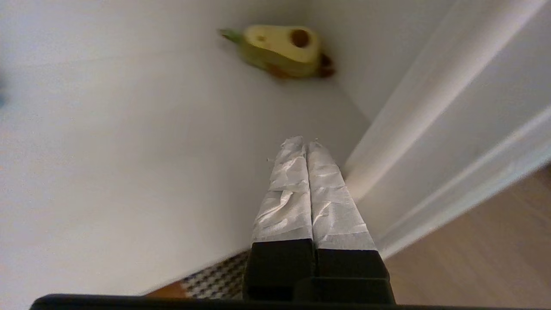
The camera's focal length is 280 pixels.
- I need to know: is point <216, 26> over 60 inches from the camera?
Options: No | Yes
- No
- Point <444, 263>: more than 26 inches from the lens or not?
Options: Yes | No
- Yes
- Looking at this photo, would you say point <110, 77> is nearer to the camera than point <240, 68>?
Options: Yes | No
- Yes
